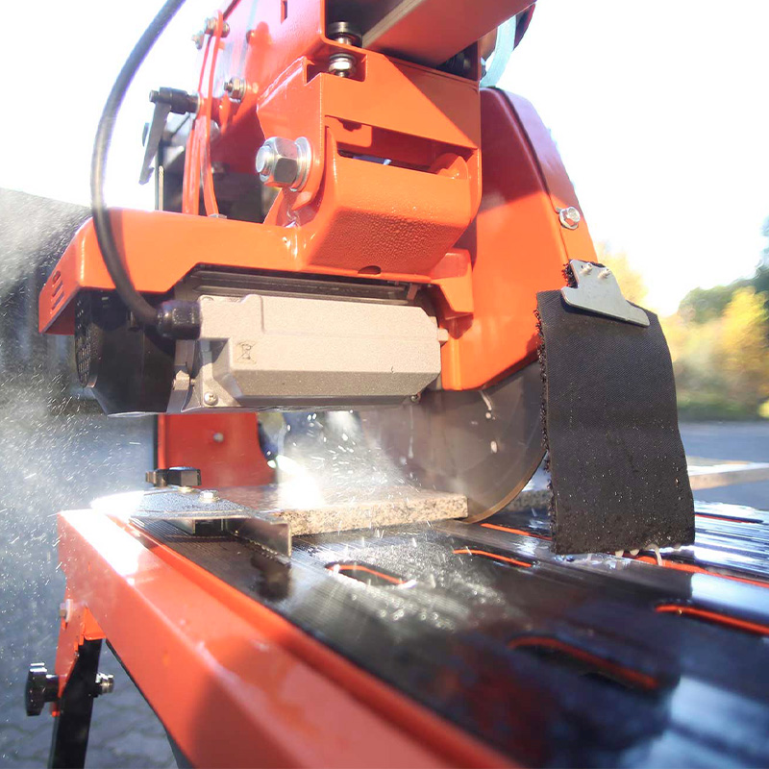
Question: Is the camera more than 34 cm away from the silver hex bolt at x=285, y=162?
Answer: yes

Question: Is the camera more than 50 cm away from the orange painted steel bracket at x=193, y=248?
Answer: yes

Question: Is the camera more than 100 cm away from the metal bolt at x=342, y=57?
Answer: no

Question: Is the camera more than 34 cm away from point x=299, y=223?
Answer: yes

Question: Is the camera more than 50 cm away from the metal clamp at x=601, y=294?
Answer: yes

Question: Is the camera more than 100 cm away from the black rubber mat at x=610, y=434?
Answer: no

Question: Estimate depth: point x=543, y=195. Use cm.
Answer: 78.8 cm

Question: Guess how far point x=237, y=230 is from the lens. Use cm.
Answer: 75.9 cm

